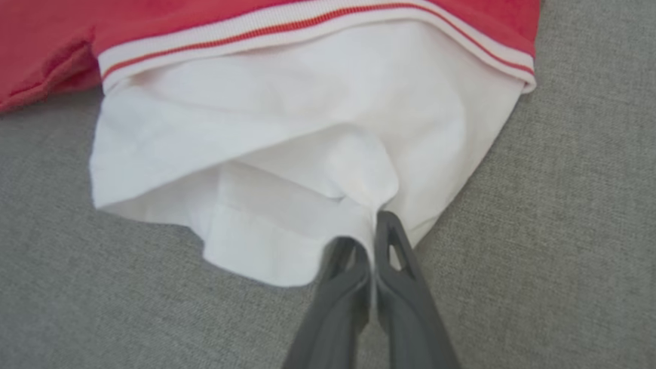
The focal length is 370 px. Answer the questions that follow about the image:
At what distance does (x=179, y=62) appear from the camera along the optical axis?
12.8 centimetres

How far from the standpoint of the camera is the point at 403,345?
0.205ft

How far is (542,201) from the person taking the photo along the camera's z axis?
11.6 centimetres

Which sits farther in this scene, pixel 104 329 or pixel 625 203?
pixel 104 329

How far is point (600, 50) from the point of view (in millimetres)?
135

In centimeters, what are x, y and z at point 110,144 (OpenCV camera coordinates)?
(-6.6, -1.2, 12.3)

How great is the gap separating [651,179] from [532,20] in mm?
75

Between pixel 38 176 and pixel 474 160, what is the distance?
19.2cm

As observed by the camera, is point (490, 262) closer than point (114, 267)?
Yes

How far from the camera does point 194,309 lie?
0.450 feet

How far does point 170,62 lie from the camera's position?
127mm

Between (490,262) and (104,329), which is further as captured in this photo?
(104,329)

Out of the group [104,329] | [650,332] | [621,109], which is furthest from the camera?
[104,329]

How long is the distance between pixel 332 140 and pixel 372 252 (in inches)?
1.44

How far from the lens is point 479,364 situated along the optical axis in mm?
104

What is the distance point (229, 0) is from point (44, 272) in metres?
0.131

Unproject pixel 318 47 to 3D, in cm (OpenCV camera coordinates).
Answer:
(-0.3, -4.4, 12.2)

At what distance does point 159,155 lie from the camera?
11.2 centimetres

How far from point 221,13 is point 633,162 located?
0.151 metres

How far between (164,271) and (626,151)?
17.3cm

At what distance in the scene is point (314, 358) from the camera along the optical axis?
62 millimetres

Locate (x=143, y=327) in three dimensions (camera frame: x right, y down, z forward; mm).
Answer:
(-65, 51, 141)

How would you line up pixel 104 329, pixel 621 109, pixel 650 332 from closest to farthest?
1. pixel 650 332
2. pixel 621 109
3. pixel 104 329
